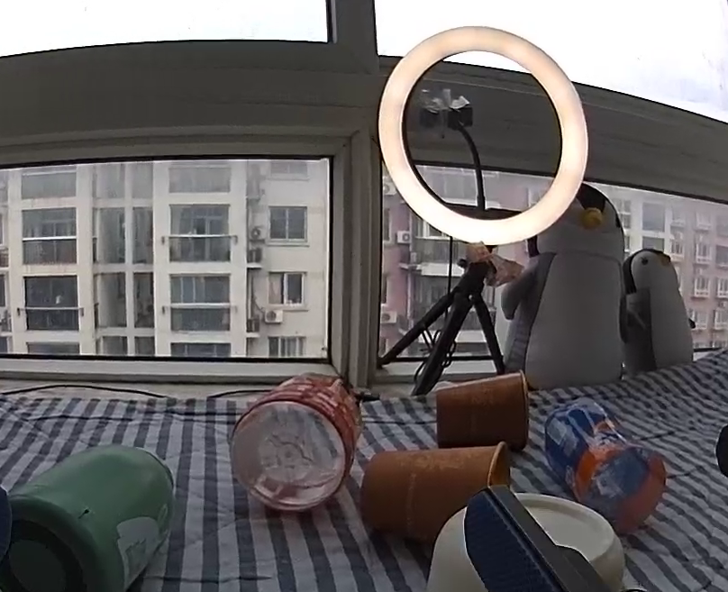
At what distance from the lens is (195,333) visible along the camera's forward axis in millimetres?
731

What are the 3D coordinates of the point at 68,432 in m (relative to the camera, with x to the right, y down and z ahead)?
(-0.270, 0.127, 0.450)

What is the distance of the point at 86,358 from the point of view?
702 millimetres

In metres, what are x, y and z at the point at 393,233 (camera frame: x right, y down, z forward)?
(0.041, -0.085, 0.760)

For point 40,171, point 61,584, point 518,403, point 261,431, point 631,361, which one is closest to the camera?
point 61,584

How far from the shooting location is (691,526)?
328mm

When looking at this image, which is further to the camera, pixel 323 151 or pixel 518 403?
pixel 323 151

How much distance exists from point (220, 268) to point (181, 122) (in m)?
0.203

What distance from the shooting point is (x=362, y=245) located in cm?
72.1

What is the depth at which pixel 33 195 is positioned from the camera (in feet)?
2.155

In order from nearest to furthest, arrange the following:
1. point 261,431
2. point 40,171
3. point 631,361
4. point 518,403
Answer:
point 261,431, point 518,403, point 40,171, point 631,361

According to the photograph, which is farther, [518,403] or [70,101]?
[70,101]

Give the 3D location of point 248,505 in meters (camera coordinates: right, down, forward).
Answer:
(-0.076, 0.145, 0.358)

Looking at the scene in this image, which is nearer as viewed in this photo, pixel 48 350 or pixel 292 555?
pixel 292 555

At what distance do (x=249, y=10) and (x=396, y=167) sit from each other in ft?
0.969

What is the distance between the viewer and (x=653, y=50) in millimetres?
852

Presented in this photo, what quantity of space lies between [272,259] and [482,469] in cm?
50.2

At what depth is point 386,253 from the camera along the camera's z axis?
0.762 meters

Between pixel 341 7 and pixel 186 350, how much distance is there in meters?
0.516

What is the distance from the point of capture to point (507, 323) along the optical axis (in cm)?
76.8

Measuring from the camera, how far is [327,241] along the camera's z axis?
0.752m

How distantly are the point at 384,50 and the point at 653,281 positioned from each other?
0.520 m

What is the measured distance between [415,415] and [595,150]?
1.605 feet
